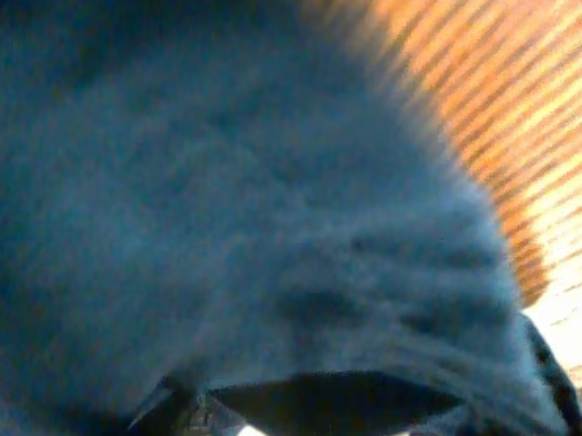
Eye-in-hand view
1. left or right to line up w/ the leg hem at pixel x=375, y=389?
right
